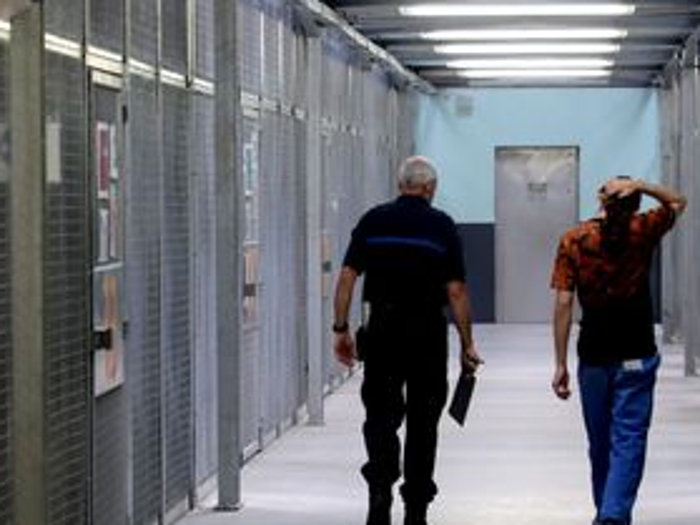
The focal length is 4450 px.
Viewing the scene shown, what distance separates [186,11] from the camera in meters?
19.5

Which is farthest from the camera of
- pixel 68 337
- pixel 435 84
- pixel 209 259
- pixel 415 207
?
pixel 435 84

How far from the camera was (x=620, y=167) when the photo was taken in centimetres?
4922

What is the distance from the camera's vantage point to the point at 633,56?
37812 millimetres

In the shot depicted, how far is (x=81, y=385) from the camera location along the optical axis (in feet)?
49.6

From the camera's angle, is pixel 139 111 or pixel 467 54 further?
pixel 467 54

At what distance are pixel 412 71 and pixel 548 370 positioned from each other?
7.31 meters

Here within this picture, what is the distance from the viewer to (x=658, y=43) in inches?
1373

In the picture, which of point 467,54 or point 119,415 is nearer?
point 119,415

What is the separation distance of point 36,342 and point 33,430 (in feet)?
0.81

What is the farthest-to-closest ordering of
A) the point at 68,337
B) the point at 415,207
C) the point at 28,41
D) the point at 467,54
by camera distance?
the point at 467,54 > the point at 415,207 > the point at 68,337 > the point at 28,41

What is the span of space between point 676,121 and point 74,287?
25684 millimetres

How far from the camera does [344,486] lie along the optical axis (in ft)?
70.3

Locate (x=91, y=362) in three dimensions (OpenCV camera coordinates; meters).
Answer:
(-0.89, 0.35, 15.33)

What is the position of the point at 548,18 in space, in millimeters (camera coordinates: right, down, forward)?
(1321, -1622, 29611)

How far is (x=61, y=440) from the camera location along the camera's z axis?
14538 mm

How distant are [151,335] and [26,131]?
5562 mm

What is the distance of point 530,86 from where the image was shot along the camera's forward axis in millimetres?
48802

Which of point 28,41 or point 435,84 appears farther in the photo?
point 435,84

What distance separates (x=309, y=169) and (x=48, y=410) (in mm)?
13470

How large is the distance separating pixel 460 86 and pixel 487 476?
26.7 metres

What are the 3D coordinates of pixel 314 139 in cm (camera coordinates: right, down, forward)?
(-22, -77, 2780)

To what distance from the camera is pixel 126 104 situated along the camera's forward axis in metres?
16.5
